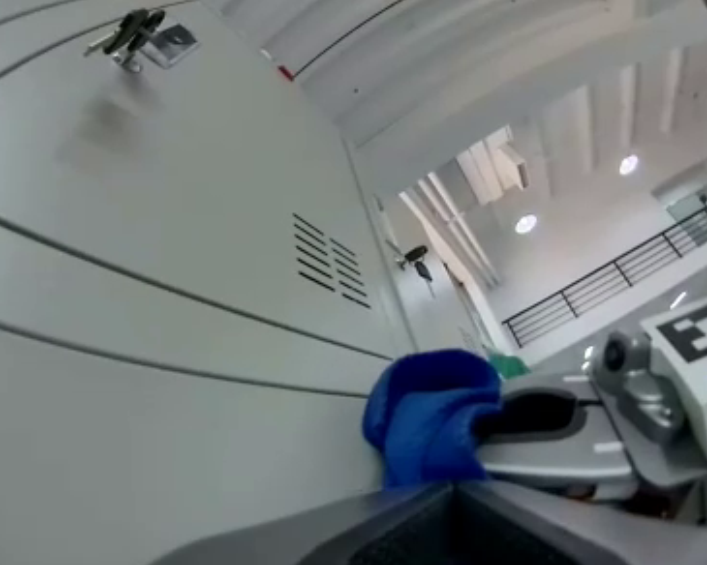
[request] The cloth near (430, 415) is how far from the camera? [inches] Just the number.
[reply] 4.1
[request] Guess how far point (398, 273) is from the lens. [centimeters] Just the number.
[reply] 31.1
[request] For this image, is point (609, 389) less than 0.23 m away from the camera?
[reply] yes
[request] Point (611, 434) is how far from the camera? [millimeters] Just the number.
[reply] 80
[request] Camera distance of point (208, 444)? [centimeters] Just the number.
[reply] 8.1
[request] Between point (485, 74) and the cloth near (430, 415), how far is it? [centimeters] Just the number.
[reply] 165.6
